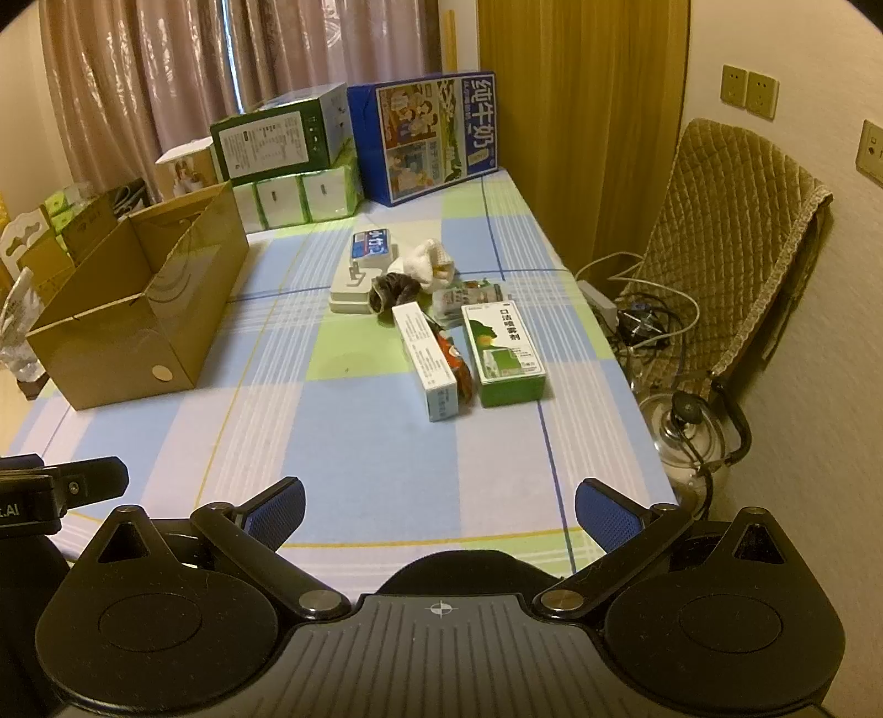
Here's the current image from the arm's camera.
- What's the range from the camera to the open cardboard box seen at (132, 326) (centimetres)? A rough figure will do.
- Around 32 centimetres
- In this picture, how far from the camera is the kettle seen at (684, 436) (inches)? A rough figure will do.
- Around 19 inches
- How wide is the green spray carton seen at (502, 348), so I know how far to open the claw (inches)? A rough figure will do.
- Around 2 inches
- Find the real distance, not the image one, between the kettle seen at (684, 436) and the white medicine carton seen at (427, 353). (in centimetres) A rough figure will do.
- Around 37 centimetres
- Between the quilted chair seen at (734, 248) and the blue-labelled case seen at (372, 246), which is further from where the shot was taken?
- The quilted chair
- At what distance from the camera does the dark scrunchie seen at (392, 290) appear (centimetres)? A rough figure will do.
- Around 44 centimetres
